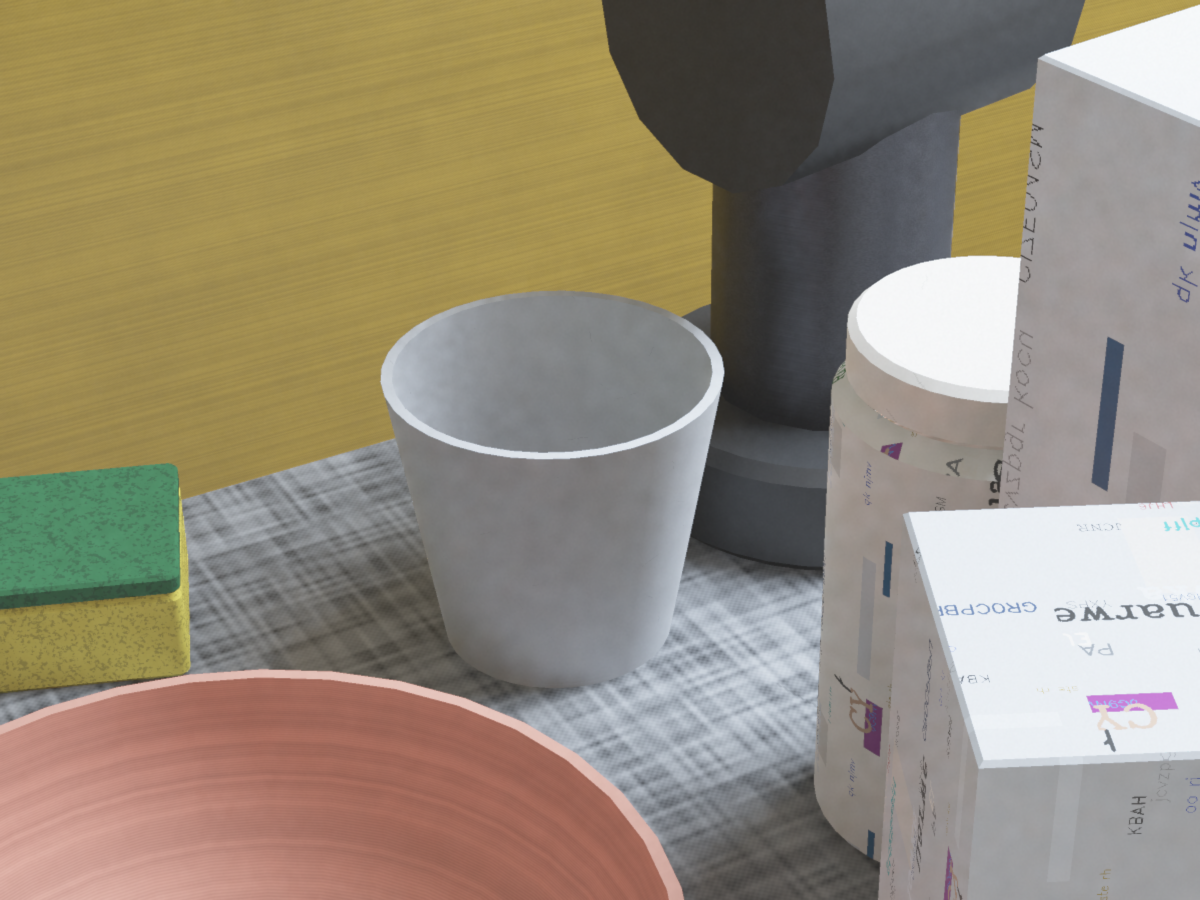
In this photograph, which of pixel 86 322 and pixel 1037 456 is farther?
pixel 86 322

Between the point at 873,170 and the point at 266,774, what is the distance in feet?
0.791

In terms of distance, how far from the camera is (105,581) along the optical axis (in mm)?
651

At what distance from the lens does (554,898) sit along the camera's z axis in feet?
1.757

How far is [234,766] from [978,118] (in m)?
0.686

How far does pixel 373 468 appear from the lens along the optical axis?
0.765 metres

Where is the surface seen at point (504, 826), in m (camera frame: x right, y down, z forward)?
(-0.022, 0.085, 0.546)

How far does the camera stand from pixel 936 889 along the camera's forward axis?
37.2 centimetres

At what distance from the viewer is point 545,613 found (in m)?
0.647

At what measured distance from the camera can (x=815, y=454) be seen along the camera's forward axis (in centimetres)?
70.2

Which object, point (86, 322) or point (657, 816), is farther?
point (86, 322)

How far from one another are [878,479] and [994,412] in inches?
1.33

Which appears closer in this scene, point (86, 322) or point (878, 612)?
point (878, 612)

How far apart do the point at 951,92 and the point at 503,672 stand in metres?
0.200

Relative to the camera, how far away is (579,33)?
101.7 centimetres

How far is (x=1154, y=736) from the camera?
13.34 inches

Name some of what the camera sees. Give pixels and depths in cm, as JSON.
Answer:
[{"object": "cup", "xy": [558, 523], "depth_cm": 62.6}]

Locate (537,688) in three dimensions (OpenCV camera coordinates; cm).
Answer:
(-1.7, 6.5, 66.5)
